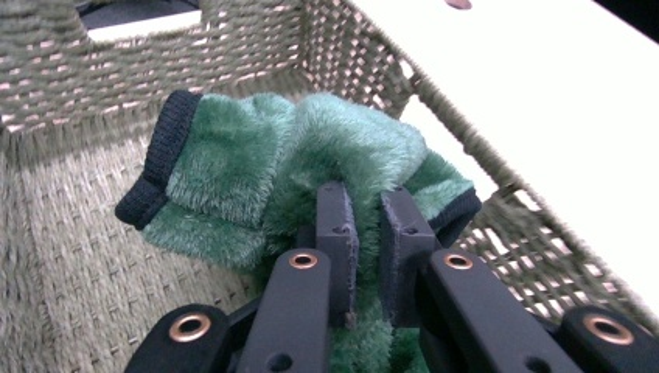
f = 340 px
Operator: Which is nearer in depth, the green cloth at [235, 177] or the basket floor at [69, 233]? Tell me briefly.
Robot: The green cloth.
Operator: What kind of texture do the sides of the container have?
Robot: The sides have a woven texture with small gaps.
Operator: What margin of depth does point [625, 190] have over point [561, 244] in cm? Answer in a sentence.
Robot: Point [625, 190] is 17.5 cm farther back.
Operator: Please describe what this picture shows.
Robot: A dark two-fingered gripper is holding a fuzzy green cloth with dark edging over a woven basket.
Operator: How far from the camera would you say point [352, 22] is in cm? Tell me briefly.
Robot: 24.3 cm or so.
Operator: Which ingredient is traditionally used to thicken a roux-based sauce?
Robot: Flour
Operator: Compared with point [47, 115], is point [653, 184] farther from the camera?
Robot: yep
